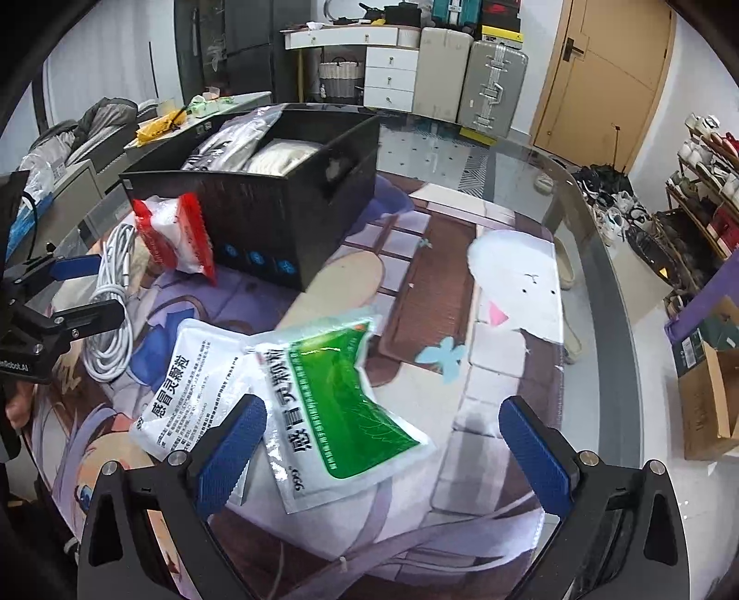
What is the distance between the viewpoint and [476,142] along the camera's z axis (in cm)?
41.9

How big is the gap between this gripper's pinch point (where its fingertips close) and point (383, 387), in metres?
0.006

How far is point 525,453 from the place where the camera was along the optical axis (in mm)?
81

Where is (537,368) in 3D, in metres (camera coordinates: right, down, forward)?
(0.089, 0.028, 0.146)

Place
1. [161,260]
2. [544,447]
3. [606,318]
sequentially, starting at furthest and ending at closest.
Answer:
[606,318], [161,260], [544,447]

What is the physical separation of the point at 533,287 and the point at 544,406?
8.9cm

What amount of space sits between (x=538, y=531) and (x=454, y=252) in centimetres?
18.3

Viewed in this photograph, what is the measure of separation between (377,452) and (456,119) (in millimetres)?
1979

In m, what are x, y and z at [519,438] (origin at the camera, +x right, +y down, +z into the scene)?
(0.049, 0.043, 0.088)

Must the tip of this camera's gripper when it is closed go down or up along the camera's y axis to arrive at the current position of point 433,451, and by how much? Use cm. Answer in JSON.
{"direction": "down", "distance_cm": 2.3}

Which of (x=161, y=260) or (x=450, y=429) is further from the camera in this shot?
(x=161, y=260)

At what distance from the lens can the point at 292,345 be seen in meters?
0.123

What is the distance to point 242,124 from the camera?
0.545 ft

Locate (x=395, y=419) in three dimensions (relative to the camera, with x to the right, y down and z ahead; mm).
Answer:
(5, 44, 120)

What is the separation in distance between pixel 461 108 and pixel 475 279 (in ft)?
6.009

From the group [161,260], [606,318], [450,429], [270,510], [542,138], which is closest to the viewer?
[270,510]

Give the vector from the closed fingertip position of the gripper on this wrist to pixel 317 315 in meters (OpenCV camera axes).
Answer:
(-0.038, -0.039, 0.025)

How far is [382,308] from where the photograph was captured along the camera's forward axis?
16.1cm

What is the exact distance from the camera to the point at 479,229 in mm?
214

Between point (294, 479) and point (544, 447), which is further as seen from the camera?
point (294, 479)

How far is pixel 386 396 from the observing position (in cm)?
13.1

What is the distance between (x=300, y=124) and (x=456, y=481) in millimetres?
263

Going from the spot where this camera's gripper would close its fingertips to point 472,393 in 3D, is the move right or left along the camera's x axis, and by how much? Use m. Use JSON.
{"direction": "right", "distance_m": 0.044}

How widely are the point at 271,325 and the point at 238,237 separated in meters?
0.054

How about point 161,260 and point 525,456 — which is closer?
point 525,456

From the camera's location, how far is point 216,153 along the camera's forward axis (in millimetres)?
148

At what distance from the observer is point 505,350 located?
15.1 cm
